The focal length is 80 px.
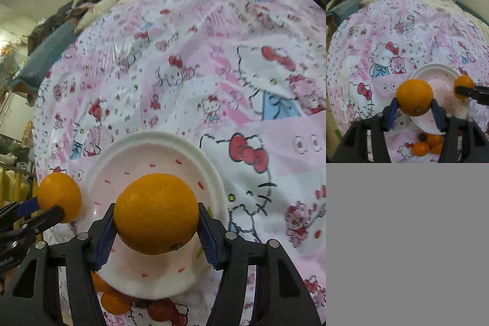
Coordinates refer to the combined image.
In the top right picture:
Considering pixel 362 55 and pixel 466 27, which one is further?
pixel 466 27

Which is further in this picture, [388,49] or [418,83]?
[388,49]

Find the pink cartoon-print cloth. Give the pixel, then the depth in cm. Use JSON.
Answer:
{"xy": [376, 60], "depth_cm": 21.0}

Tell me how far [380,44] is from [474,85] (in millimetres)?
310

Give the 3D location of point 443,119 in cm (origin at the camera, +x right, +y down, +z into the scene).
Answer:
(3.7, 4.0, 6.9)

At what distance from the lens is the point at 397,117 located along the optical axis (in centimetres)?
16.8

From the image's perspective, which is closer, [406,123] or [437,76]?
[406,123]

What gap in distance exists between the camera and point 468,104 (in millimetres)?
174

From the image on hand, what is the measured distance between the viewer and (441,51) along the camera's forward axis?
25.1cm

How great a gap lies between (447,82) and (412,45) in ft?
0.539

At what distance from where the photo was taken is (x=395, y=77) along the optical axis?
0.652 ft

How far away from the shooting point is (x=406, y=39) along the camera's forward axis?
246mm

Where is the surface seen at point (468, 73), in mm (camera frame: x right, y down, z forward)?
(228, -28, 224)

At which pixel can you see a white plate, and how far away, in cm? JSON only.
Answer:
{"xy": [440, 86], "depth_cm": 21.8}

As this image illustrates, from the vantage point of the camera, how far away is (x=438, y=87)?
0.216 metres

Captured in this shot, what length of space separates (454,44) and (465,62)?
0.336 ft

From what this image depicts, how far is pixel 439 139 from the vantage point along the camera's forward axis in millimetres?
136

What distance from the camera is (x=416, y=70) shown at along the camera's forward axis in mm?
200

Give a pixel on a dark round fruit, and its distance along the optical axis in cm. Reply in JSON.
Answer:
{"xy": [422, 137], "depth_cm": 15.3}

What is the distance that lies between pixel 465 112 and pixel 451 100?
0.198 ft
